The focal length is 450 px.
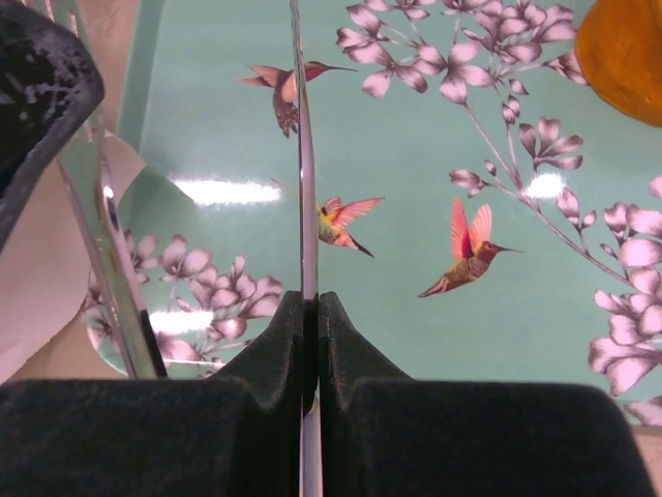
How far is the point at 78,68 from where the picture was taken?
82mm

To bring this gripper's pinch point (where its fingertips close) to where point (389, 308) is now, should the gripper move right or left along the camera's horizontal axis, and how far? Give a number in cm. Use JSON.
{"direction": "right", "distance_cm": 4.2}

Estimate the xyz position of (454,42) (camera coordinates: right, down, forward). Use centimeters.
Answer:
(8.5, -14.2, 31.2)

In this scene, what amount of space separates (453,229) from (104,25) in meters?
0.300

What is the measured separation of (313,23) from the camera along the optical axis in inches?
12.67

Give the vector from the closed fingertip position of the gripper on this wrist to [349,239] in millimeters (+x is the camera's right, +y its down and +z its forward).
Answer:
(18, -23, 140)

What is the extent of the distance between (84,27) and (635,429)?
46.4 cm

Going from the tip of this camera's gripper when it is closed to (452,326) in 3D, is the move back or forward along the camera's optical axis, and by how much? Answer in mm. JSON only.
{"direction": "forward", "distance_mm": 126}

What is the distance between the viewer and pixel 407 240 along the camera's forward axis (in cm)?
28.7

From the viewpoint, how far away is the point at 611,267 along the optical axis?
277 millimetres

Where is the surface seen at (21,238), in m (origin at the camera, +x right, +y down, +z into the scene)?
(-0.217, -0.007, 0.303)

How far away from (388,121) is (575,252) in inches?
5.70

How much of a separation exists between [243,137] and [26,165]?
24.7 cm

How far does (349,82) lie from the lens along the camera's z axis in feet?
1.018

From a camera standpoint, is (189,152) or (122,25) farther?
(122,25)

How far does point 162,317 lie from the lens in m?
0.286

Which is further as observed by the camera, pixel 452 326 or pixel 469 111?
pixel 469 111

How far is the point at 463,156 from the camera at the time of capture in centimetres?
29.5

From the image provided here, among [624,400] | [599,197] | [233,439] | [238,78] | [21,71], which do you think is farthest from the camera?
[238,78]

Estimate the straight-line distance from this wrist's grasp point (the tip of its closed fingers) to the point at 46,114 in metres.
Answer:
0.096

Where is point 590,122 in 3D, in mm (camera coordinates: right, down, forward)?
(169, -82, 296)

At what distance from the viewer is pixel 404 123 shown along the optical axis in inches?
11.88

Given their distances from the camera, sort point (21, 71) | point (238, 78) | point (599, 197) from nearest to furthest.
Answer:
point (21, 71)
point (599, 197)
point (238, 78)

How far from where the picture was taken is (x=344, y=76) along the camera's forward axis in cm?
31.2

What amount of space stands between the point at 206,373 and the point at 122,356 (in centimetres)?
5.2

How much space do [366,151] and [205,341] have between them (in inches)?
6.38

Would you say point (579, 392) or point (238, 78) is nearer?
point (579, 392)
